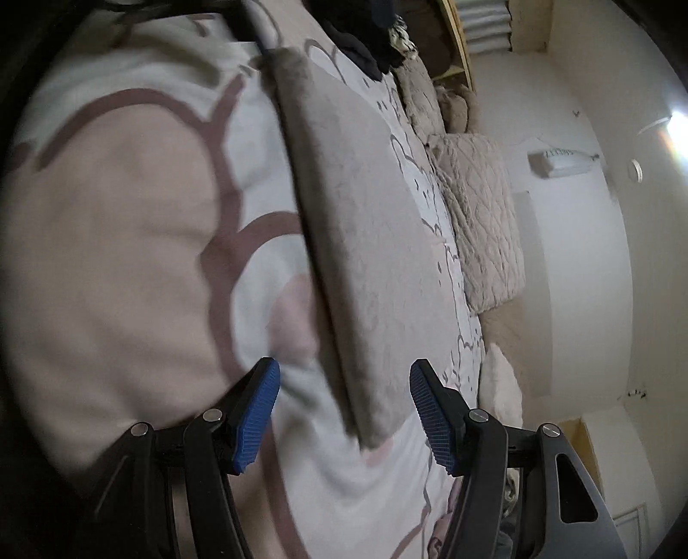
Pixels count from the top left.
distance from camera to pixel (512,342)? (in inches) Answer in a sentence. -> Seen from the camera, pixel (512,342) lies at a depth of 39.7 inches.
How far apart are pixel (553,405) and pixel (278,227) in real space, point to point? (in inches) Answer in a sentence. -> Measured point to point, pixel (553,405) and pixel (278,227) are 70.3 inches apart.
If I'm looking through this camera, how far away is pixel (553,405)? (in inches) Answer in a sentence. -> From the viewpoint of this photo, pixel (553,405) is 44.8 inches away.
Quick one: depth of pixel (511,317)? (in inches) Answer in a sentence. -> In this image, the depth of pixel (511,317) is roughly 39.4 inches.
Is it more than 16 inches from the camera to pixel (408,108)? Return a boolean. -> True
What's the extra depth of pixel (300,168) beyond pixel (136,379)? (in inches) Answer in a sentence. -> In this image, pixel (300,168) is behind pixel (136,379) by roughly 3.4 inches.
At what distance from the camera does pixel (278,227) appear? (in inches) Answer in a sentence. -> Seen from the camera, pixel (278,227) lies at a depth of 5.3 inches.
